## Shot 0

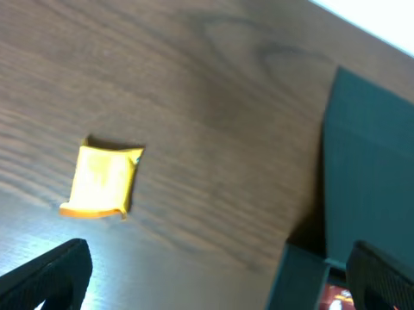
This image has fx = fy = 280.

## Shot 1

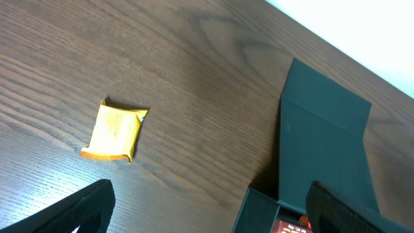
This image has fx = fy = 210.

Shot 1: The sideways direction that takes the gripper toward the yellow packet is left.
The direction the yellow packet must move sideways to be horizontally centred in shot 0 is right.
